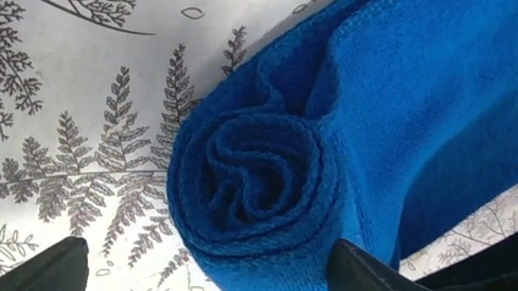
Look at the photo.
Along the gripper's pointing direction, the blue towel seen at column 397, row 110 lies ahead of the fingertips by 2.3 in.
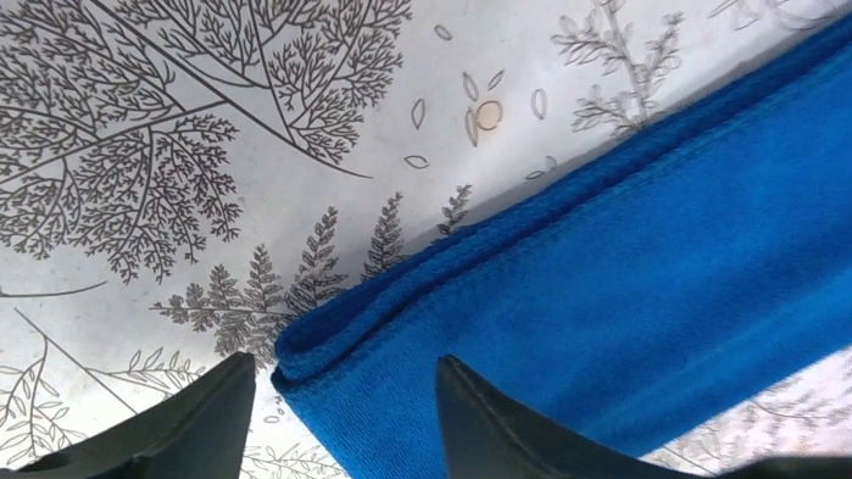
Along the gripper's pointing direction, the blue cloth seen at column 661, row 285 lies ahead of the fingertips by 1.2 in.
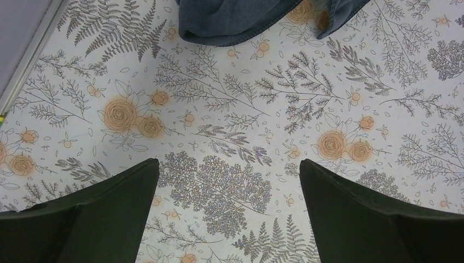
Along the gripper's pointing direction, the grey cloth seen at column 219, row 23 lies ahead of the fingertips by 7.4 in.
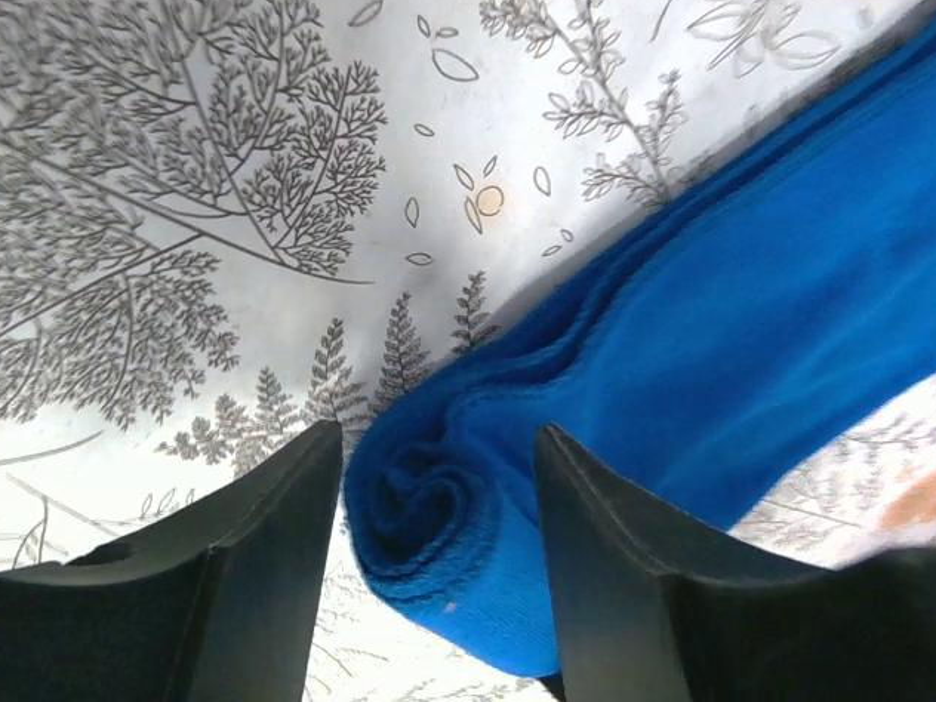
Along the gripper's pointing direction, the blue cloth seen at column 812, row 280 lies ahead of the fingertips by 2.4 in.
